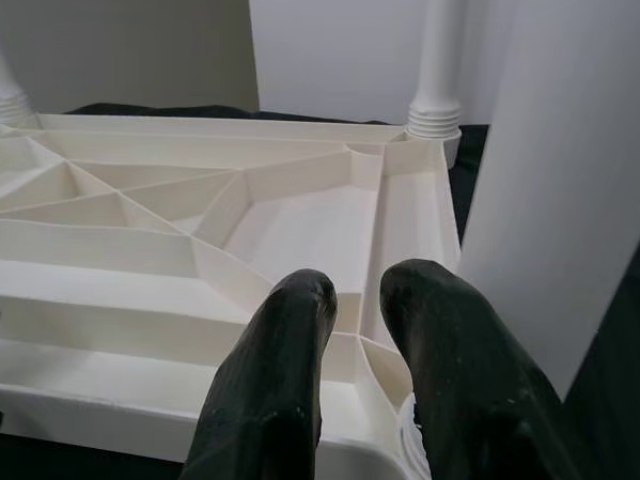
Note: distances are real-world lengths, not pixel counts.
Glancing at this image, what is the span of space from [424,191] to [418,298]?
28.0 centimetres

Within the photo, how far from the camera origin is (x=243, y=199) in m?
0.334

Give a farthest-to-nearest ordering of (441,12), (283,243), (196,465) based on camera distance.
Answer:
(441,12) > (283,243) > (196,465)

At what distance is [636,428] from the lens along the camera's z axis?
17.2 centimetres

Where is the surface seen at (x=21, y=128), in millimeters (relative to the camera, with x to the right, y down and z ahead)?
(-304, -114, 443)

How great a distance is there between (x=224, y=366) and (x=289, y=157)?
1.055ft

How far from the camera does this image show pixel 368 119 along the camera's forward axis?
551mm

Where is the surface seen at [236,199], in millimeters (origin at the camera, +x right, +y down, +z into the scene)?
(-63, -30, 325)

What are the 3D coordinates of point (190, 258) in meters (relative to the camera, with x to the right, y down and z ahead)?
(-0.073, 0.010, 0.244)

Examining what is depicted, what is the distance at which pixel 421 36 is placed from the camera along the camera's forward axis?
0.472 meters

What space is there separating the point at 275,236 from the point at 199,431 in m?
0.242

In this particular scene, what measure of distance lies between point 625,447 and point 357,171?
0.833 feet

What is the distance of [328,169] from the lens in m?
0.357

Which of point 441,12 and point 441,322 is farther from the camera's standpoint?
point 441,12

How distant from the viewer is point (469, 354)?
6.4 cm

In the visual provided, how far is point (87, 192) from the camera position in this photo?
337mm

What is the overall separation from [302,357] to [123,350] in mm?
165

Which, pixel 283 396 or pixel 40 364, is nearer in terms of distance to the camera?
pixel 283 396

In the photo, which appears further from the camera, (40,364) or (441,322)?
(40,364)

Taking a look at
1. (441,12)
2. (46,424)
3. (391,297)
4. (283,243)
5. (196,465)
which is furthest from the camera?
(441,12)

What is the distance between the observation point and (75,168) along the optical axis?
1.131 ft

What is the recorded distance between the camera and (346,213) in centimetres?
32.7

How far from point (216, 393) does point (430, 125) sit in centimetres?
39.4
